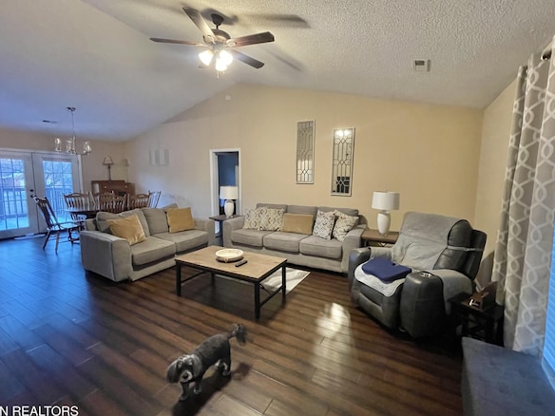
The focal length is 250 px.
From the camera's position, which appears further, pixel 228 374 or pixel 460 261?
pixel 460 261

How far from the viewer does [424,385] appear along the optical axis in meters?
1.71

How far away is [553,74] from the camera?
1.31m

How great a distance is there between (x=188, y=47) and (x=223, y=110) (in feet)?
6.01

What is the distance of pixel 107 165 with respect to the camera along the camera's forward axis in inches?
275

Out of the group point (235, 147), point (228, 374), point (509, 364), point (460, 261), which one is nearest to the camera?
point (509, 364)

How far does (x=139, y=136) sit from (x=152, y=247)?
4.48 m

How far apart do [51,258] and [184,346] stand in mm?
3660

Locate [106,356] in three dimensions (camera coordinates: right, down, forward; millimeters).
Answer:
(-1304, 1138, 2010)

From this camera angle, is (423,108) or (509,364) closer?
(509,364)

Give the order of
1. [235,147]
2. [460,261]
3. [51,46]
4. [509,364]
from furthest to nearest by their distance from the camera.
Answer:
[235,147] → [51,46] → [460,261] → [509,364]

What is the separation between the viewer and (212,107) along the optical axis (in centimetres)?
549

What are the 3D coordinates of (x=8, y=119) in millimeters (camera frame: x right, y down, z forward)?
(-5023, -1669, 4891)

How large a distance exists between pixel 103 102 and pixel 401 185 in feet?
17.9

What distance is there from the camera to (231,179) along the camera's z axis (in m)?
6.96

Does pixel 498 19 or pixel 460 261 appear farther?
pixel 460 261

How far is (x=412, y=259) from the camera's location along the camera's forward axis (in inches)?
104

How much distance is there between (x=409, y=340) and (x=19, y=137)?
7.84m

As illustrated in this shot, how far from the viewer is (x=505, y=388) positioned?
4.02 ft

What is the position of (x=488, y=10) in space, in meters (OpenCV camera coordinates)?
(1.26, -1.18, 1.45)

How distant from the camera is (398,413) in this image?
151cm

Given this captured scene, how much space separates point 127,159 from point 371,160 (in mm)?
6550

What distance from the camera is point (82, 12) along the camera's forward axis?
2.92m
